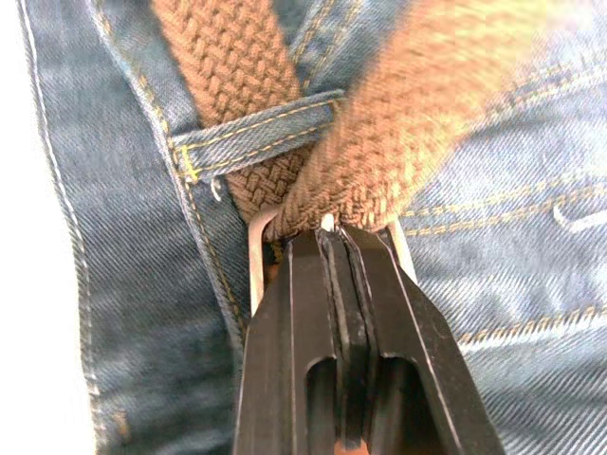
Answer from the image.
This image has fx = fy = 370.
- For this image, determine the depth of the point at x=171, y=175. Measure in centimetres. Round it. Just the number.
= 11
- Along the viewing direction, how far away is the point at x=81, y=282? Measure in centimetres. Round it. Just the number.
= 11
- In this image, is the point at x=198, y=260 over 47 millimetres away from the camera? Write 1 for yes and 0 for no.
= 1
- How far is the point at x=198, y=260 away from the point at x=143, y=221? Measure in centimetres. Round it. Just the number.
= 2
